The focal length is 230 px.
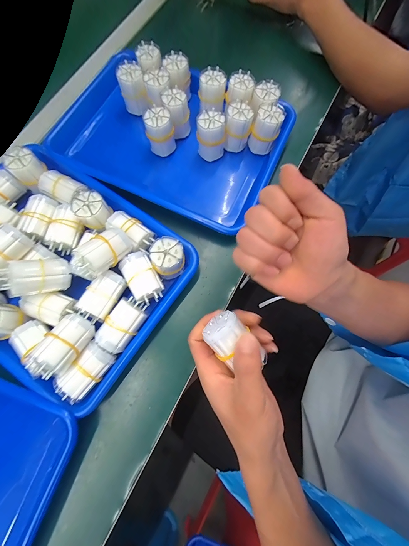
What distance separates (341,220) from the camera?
203mm

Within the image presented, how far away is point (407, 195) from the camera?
52.9 cm

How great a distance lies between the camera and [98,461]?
27.0 cm

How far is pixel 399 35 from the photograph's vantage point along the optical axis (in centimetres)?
90.1

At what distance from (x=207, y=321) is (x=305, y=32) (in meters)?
0.574

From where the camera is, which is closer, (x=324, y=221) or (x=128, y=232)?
(x=324, y=221)

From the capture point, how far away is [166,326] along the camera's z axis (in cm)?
31.6

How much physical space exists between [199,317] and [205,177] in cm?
21.7

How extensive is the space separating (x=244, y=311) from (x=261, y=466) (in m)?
0.135

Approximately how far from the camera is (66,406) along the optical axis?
0.258 meters

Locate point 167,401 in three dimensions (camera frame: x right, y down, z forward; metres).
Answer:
(-0.046, 0.159, 0.287)

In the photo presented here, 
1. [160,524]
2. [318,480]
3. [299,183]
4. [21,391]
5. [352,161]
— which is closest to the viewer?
[299,183]

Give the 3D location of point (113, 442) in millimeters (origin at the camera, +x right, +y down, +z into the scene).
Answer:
(-106, 199, 274)

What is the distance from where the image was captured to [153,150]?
366 mm

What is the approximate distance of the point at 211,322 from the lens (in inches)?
9.28

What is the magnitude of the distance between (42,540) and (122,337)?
238mm

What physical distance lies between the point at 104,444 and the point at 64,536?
96 millimetres

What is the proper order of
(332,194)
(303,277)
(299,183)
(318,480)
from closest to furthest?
1. (299,183)
2. (303,277)
3. (318,480)
4. (332,194)

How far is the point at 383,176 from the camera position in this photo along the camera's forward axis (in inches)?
21.27

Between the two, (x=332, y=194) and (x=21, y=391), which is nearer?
(x=21, y=391)

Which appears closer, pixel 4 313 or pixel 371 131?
pixel 4 313

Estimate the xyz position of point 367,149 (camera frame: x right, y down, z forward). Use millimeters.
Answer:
(370, -280, 530)

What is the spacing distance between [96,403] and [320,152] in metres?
0.732
